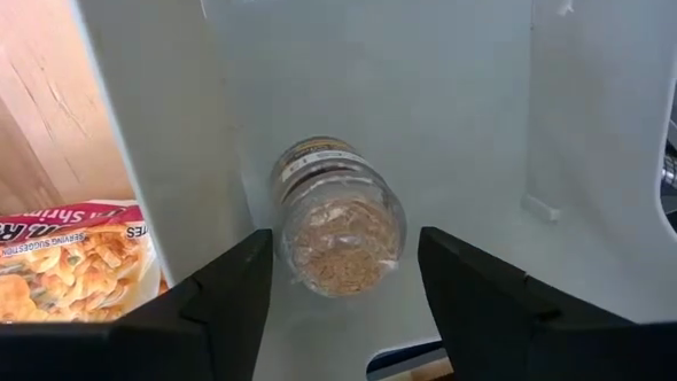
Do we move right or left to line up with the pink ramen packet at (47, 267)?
Left

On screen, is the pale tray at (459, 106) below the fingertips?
No

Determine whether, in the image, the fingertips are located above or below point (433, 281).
Above

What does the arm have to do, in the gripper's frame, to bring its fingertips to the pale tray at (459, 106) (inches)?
Right by 1.9 inches, up by 1.2 inches, forward by 2.1 inches

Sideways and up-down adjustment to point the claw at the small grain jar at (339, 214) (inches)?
Left by 0.1 inches, up by 0.6 inches

